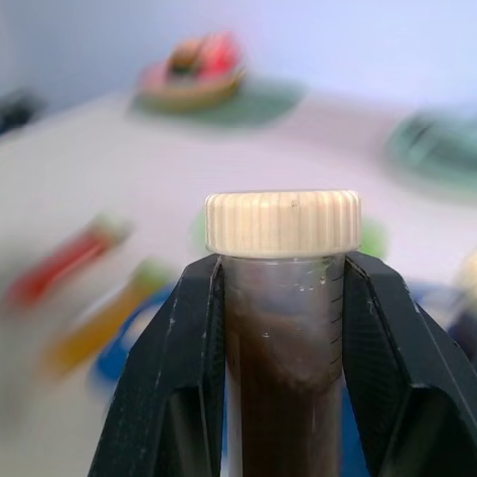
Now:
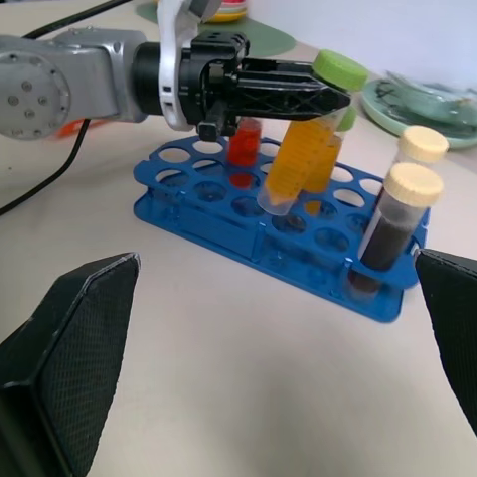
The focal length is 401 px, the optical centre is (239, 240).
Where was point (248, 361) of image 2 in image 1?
out of view
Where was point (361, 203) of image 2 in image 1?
hidden
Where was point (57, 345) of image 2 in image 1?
on the gripper
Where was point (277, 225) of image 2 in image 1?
hidden
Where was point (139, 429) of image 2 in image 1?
out of view
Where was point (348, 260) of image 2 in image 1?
out of view
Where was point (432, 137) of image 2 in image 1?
out of view
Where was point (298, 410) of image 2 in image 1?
out of view
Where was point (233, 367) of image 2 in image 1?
out of view
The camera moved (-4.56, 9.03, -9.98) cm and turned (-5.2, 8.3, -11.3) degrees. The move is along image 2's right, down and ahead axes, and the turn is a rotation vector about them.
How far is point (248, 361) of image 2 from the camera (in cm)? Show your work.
In image 1: out of view, so can't triangulate
Depth by eye ≈ 26.3 cm
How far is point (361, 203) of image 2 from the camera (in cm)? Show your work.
In image 1: hidden, so can't triangulate
Depth by eye ≈ 34.9 cm
